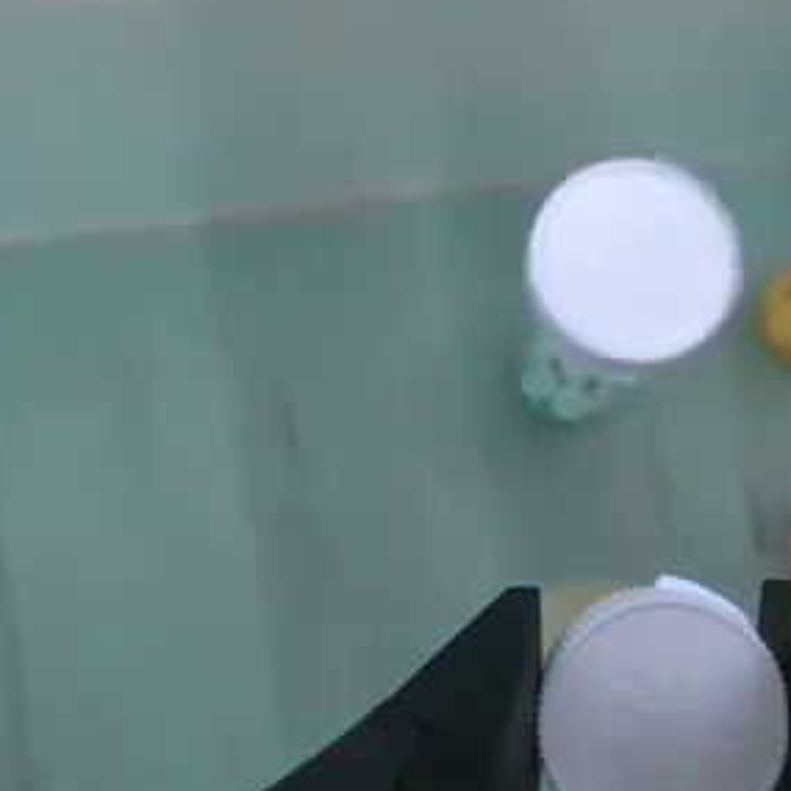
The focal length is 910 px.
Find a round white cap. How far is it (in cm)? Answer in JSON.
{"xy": [661, 692], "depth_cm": 8.3}
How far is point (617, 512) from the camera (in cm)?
17.6
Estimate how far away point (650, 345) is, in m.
0.12
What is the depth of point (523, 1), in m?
0.19
